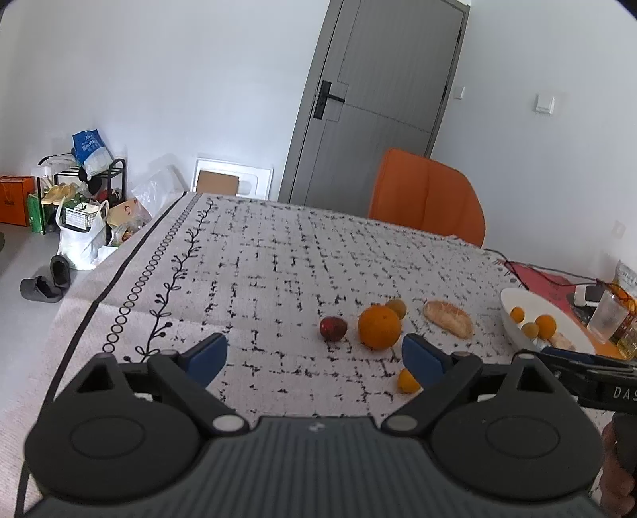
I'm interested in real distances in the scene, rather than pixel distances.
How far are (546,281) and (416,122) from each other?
1.37 m

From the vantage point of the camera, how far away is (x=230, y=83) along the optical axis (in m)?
1.38

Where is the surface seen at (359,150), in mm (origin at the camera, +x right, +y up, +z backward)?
(264, 702, -1691)

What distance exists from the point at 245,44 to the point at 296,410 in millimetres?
1754

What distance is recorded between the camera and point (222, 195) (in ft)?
1.73

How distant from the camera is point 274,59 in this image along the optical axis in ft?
4.41

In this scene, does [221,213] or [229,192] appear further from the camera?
[229,192]

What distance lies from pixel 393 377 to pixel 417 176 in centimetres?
77.4

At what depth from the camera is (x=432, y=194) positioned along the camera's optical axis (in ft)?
2.98

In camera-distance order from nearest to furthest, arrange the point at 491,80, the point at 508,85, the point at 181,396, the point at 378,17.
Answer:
the point at 181,396 < the point at 508,85 < the point at 491,80 < the point at 378,17

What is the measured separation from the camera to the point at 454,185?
2.999 feet

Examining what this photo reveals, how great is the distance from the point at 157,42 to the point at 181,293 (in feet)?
5.76

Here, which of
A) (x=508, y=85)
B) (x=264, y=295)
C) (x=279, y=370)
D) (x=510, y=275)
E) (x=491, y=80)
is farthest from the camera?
(x=491, y=80)

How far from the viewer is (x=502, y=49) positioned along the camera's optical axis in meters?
1.03

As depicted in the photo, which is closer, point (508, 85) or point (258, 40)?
point (508, 85)

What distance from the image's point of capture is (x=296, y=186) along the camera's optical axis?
1.75m

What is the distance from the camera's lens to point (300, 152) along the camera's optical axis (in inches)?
64.98

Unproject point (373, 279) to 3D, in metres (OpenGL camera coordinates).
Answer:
(0.074, -0.017, -0.378)

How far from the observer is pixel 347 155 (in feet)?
5.57

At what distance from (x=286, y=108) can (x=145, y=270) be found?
1.52 meters

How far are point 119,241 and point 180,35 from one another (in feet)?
4.04

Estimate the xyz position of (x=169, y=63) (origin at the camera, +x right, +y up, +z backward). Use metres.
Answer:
(-0.834, 1.154, -1.235)

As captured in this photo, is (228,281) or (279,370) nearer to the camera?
(279,370)
